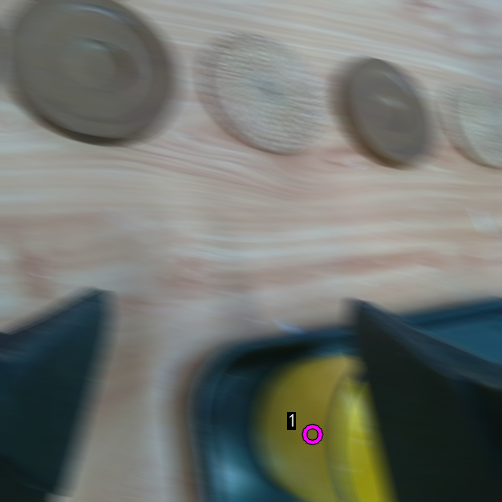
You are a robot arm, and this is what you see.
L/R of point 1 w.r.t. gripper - Right
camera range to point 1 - 7.6 in
